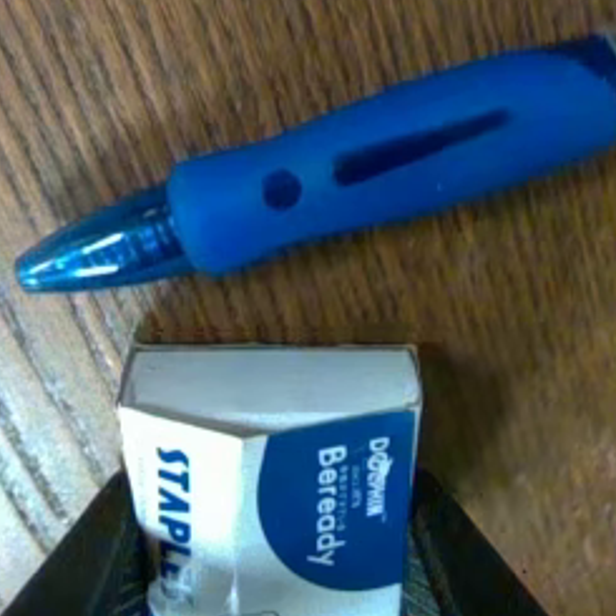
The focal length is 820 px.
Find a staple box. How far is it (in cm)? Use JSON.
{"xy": [270, 486], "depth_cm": 7.6}
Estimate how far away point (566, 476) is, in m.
0.101
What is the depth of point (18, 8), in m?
0.077
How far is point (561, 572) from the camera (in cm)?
10.7
